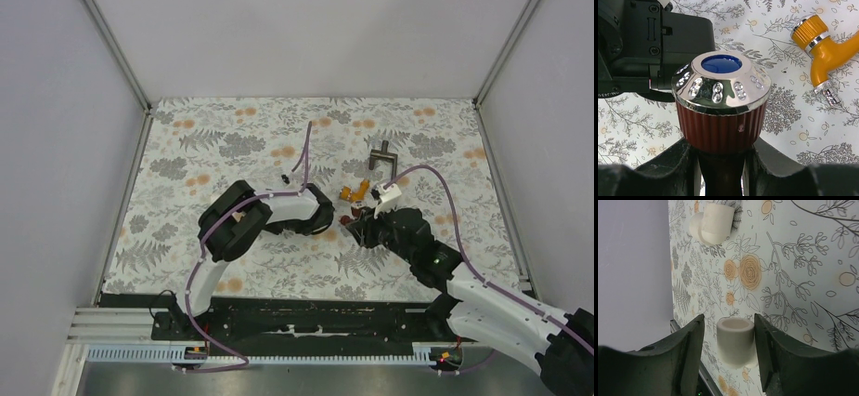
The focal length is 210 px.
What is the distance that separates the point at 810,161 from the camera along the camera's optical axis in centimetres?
23.8

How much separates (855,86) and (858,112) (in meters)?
0.030

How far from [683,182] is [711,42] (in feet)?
0.407

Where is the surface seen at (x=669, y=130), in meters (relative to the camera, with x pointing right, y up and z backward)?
(-0.082, -0.045, -0.295)

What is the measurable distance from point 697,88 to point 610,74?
0.096 m

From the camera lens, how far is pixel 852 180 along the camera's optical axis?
1.30 inches

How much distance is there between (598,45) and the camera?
111 mm

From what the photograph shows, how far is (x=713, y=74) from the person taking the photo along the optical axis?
77 mm

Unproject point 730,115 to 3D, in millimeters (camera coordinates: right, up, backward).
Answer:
(1, -6, -71)

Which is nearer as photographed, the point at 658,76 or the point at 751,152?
the point at 751,152

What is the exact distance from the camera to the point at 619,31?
112 mm

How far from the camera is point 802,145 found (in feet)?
0.804

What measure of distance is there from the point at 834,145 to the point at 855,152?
0.022m

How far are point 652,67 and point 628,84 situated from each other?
0.092 ft

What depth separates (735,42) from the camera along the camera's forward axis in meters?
0.305

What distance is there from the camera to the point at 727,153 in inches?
3.29

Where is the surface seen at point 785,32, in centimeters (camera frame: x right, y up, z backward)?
(7.7, 8.7, -28.9)

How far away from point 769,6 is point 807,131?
0.181 meters

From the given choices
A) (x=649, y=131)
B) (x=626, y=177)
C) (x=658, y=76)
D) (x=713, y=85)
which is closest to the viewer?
(x=626, y=177)

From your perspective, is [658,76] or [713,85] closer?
[713,85]

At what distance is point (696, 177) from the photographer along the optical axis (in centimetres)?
9.8

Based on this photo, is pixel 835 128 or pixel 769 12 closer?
pixel 835 128

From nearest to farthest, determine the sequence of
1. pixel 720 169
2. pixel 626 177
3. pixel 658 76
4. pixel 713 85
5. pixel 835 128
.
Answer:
pixel 626 177
pixel 713 85
pixel 720 169
pixel 658 76
pixel 835 128
